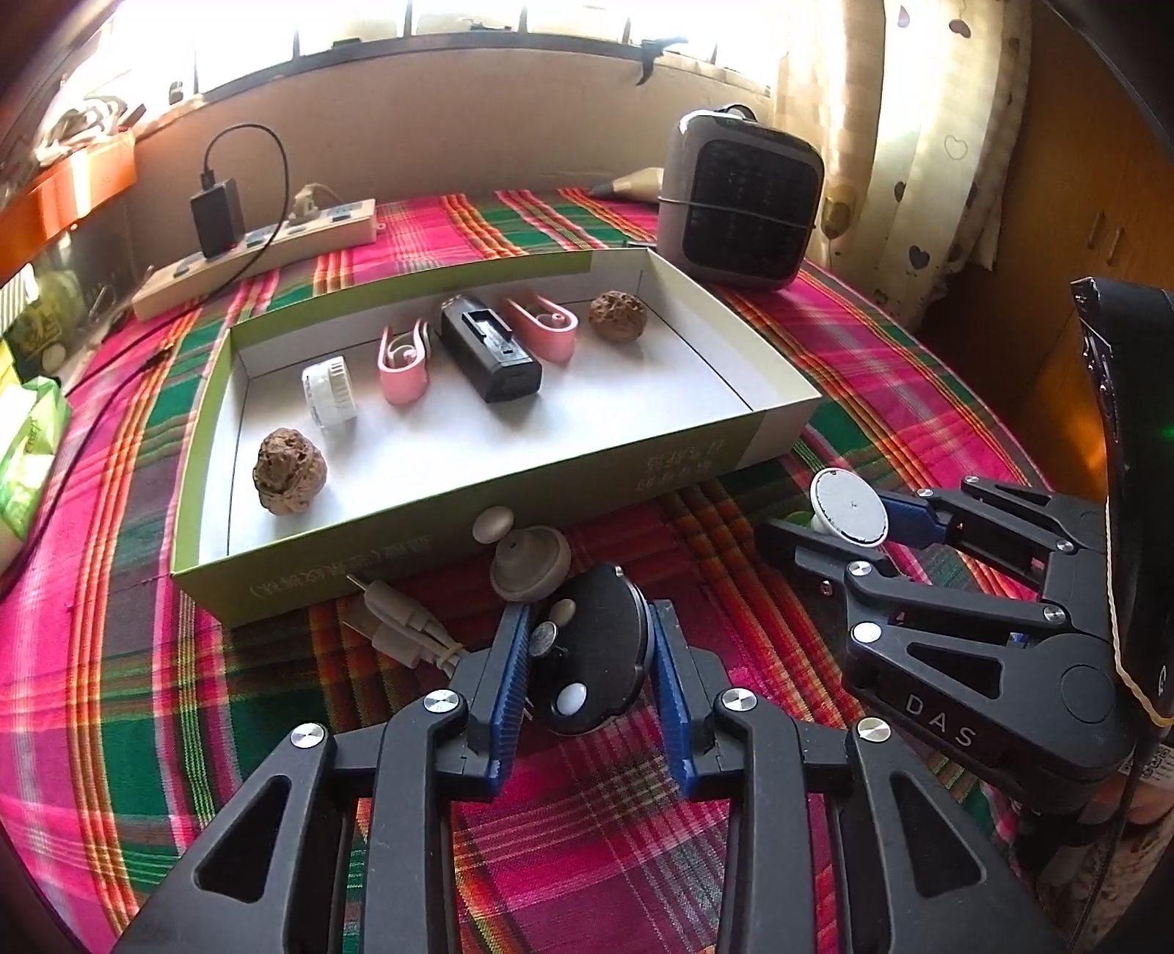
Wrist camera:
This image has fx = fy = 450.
Find the depth of the green-edged white box seen at (469, 514).

12.4 centimeters

i need the depth for the plug seen at (525, 561)

12.4 centimeters

To grasp the plug seen at (525, 561), what opening width is needed?

2.3 centimeters

